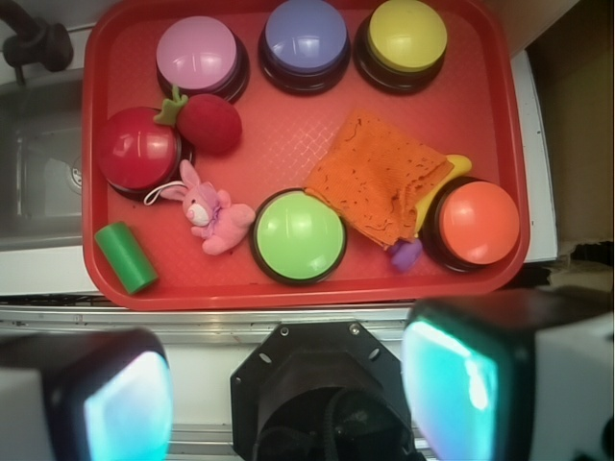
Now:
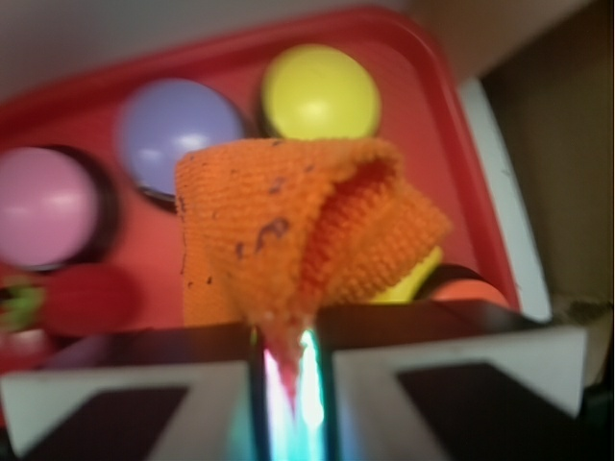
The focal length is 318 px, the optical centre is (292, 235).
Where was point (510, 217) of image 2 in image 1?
[536, 166]
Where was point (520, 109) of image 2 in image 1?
[557, 84]
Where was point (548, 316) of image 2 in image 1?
[554, 255]
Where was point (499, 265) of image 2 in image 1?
[518, 190]
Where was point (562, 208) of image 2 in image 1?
[579, 164]
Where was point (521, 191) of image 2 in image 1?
[549, 149]
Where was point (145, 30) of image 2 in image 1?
out of view
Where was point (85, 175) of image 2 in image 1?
[237, 45]
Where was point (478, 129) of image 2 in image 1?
[522, 93]
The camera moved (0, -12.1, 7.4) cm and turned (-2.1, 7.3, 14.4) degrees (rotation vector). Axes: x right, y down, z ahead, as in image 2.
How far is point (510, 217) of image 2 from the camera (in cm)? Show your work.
Match in image 1: (536, 166)
Lens distortion: too large to triangulate
Depth by eye ≈ 25.4 cm
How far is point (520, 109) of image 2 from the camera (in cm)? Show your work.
Match in image 1: (557, 84)
Lens distortion: too large to triangulate
Depth by eye ≈ 24.0 cm
